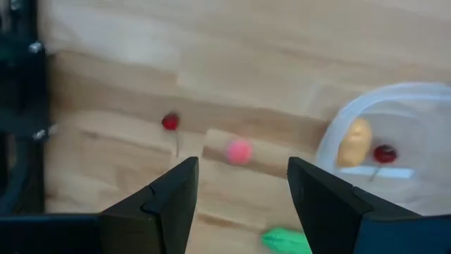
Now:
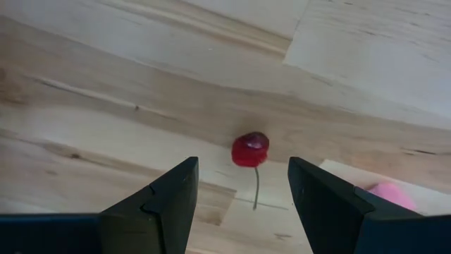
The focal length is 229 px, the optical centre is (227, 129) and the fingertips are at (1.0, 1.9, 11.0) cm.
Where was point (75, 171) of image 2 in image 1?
[95, 145]
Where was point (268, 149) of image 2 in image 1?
[177, 122]
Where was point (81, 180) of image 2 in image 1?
[97, 151]
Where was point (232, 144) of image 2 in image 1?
[163, 122]
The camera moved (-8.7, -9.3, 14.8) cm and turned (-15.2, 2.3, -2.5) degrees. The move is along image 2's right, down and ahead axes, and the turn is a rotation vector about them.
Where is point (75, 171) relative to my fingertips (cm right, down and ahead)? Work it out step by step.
Same point in image 1: (95, 145)
Lens distortion: small
With the camera's turn undone = (95, 145) rotated by (15.2, -2.3, 2.5) degrees = (80, 77)
Shift in y = 77 - 171 = -94 px
Pixels from centre = 77 - 129 = -52 px
Depth = (focal length × move down - pixels from centre × move ahead) / shift = (229 × (-9.3) - (-52) × 14.8) / (-94) = (-2129.7 - (-769.6)) / (-94) = -1360.1 / (-94) = 14.5 cm
Right of the camera = (x - centre x) × depth / focal length = (75 - 227) × 14.5 / 229 = -9.6 cm
Down from the camera = (y - centre y) × depth / focal length = (171 - 129) × 14.5 / 229 = 2.7 cm
Offset = (right, down, depth) - fingertips = (-9.6, 2.7, 14.5) - (1.0, 1.9, 11.0) = (-10.6, 0.8, 3.5) cm
If I closed now, would that point be between the fingertips? no
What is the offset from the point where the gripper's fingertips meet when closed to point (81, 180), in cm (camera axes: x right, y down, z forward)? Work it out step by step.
Same point in image 1: (97, 151)
Lens distortion: small
With the camera's turn undone = (97, 151) rotated by (15.2, -2.3, 2.5) degrees = (83, 83)
Shift in y = 83 - 180 = -97 px
Pixels from centre = 83 - 129 = -46 px
Depth = (focal length × move down - pixels from centre × move ahead) / shift = (229 × (-9.3) - (-46) × 14.8) / (-97) = (-2129.7 - (-680.8)) / (-97) = -1448.9 / (-97) = 14.9 cm
Right of the camera = (x - centre x) × depth / focal length = (81 - 227) × 14.9 / 229 = -9.5 cm
Down from the camera = (y - centre y) × depth / focal length = (180 - 129) × 14.9 / 229 = 3.3 cm
Offset = (right, down, depth) - fingertips = (-9.5, 3.3, 14.9) - (1.0, 1.9, 11.0) = (-10.5, 1.4, 3.9) cm
If I closed now, would that point be between the fingertips? no
